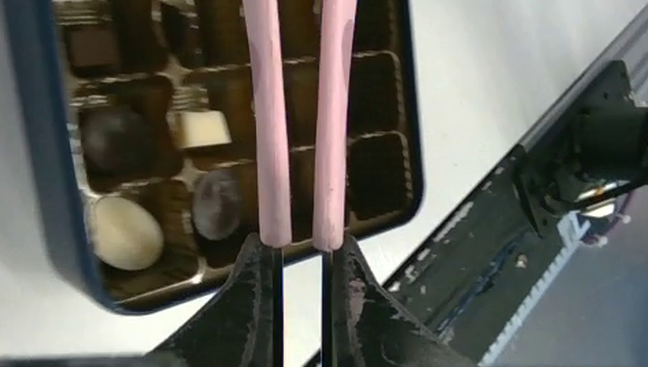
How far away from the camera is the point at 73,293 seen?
10.47 inches

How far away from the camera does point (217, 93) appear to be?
265 mm

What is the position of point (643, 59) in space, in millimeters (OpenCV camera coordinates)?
(329, -128, 609)

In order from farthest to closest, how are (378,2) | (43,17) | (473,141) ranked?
(473,141)
(378,2)
(43,17)

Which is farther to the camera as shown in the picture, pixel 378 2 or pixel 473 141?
pixel 473 141

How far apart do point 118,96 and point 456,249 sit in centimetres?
27.9

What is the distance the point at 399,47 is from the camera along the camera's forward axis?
1.030 feet

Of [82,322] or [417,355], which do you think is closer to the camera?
[417,355]

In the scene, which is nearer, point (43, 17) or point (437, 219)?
point (43, 17)

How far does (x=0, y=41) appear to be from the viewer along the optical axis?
0.238 meters

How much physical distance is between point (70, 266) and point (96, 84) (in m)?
0.072

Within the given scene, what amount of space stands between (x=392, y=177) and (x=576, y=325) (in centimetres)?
32.6

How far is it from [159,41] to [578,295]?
46.6 cm

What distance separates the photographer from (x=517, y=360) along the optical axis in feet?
1.634

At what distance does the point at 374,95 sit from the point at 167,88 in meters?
0.127

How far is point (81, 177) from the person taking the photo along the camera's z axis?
0.212 metres

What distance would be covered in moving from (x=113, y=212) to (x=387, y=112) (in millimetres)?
154

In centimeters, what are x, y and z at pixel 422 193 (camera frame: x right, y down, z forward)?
(5.4, 0.6, 32.5)

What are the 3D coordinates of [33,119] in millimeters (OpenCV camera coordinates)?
(-117, -26, 234)

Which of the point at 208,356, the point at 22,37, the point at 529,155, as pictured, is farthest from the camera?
the point at 529,155

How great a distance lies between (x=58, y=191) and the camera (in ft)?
0.736

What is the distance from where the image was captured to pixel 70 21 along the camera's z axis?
0.789 feet

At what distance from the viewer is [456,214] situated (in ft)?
1.432
